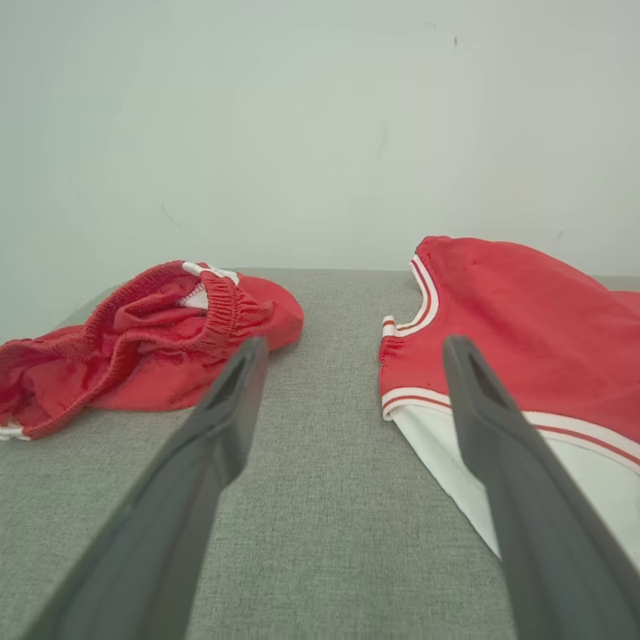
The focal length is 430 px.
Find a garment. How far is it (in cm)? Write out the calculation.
Pixel: (138, 361)
Edges: (107, 298), (165, 410)
Apparent span = √((165 − 107)² + (410 − 298)²) = 126 px
Actual span ≈ 8.0 cm
Distance from the camera = focal length × actual span ÷ apparent span = 430 × 8.0 ÷ 126 = 27.3 cm
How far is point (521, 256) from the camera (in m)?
0.38
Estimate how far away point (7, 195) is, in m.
0.64
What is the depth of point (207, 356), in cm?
27.2
